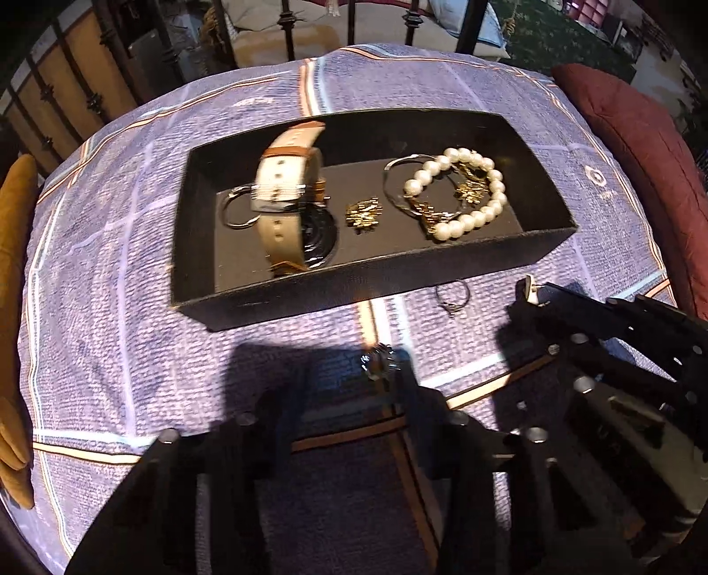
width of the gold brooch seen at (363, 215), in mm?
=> ~21mm
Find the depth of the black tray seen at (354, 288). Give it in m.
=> ~0.116m
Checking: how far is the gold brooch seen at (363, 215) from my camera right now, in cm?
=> ~14.3cm
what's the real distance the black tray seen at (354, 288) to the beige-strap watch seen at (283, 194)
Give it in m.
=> ~0.049m
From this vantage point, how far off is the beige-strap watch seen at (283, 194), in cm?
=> ~9.0cm
